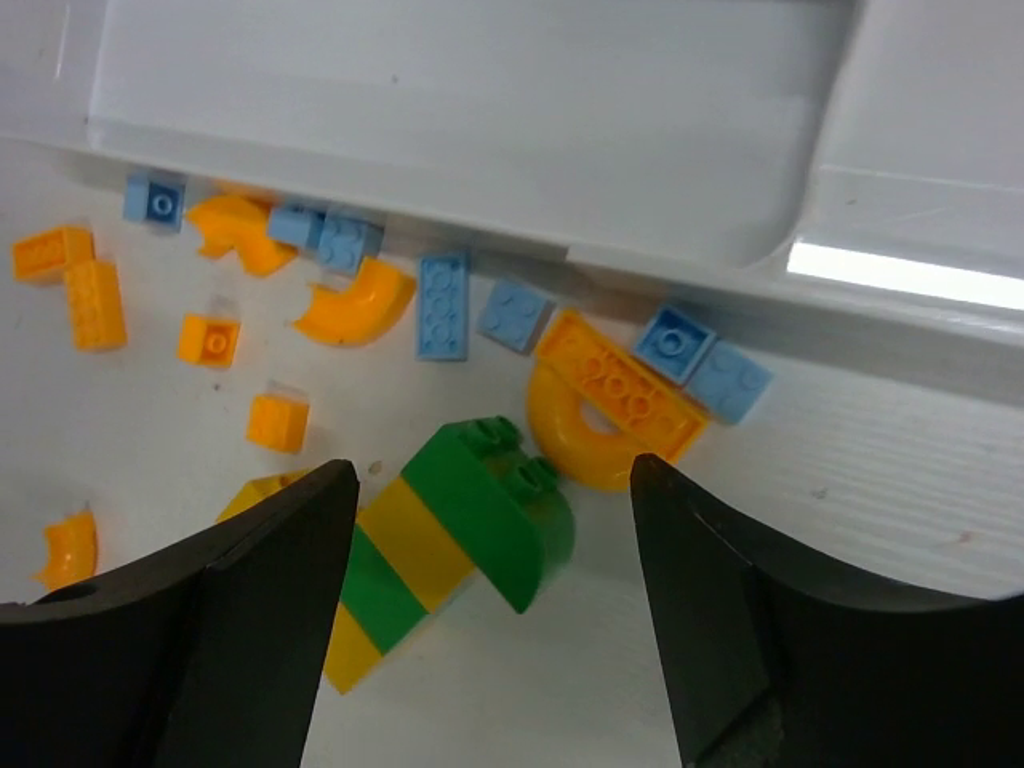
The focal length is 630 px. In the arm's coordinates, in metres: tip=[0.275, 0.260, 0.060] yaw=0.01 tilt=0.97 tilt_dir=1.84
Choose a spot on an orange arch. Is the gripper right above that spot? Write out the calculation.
Orange arch: at (592, 436)
Where the gripper would land: (513, 465)
Gap right in the image ~ 0.016 m
Gap up in the image ~ 0.007 m
Image right, in the arm's axes = (cos(yaw), sin(yaw)) = (cos(0.01), sin(0.01)) = (1.000, 0.010)
Image up, in the arm's axes = (-sin(yaw), cos(yaw)) = (-0.010, 1.000)
Move = gap right * image right + gap up * image up = 0.016 * (1.000, 0.010) + 0.007 * (-0.010, 1.000) = (0.016, 0.007) m
Target = tip + move = (0.275, 0.260) + (0.016, 0.007) = (0.291, 0.267) m
Length of the move = sqrt(0.016**2 + 0.007**2) = 0.017 m
Lined up (within 0.02 m)? 0.017 < 0.02, so yes
